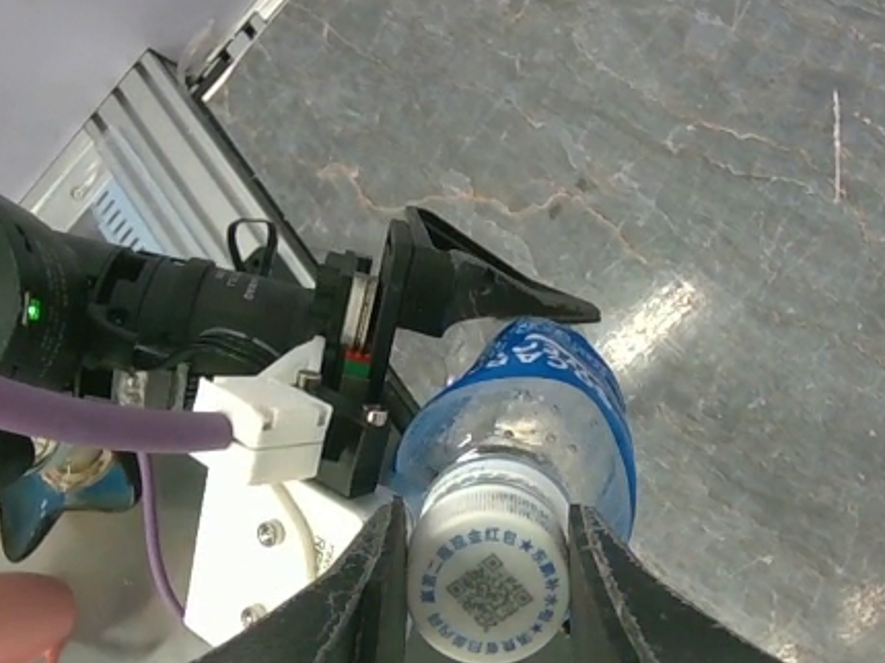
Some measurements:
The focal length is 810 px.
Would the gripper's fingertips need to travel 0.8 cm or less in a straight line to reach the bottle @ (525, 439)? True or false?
false
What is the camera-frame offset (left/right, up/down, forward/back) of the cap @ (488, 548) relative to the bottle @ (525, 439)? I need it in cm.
left 0.7 cm; down 1.7 cm; back 2.4 cm
